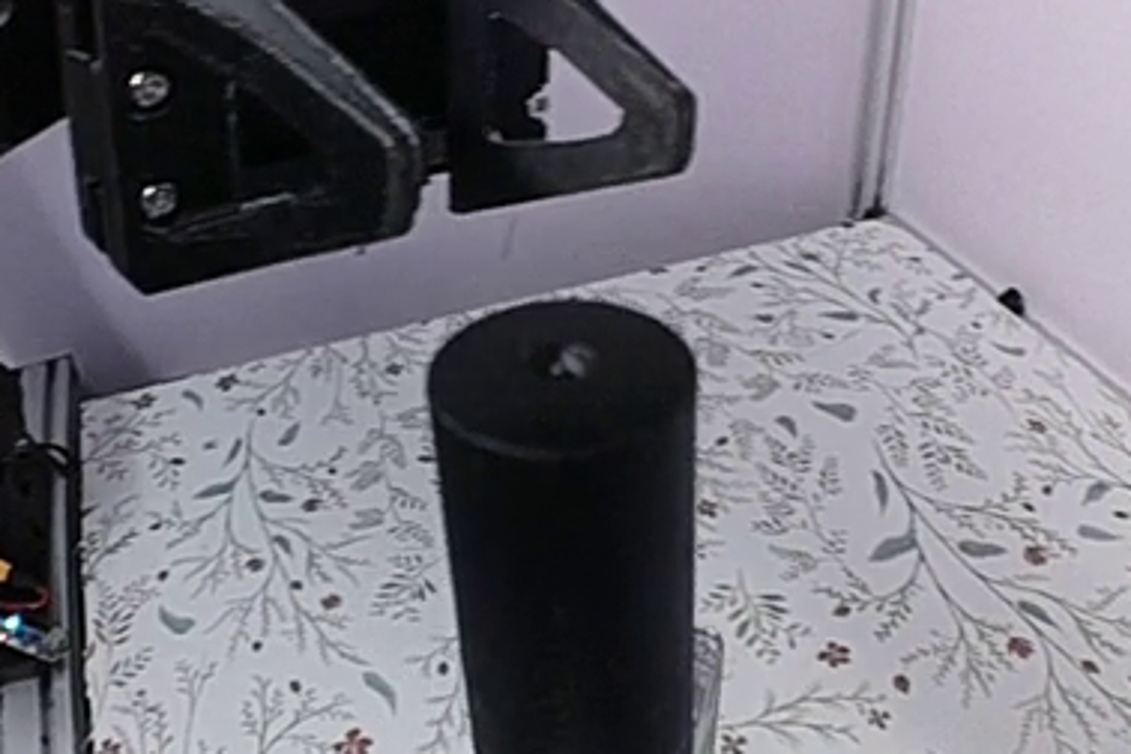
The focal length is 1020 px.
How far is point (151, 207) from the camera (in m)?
0.173
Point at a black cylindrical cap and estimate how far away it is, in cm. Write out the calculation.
Location: (561, 399)
Opposite edges: (453, 571), (692, 571)
Apparent span = 692 - 453 = 239 px
True span ~ 1.3 cm
Distance = focal length * true span / apparent span = 1020 * 1.3 / 239 = 5.5 cm
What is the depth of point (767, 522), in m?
0.589
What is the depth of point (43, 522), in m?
0.564
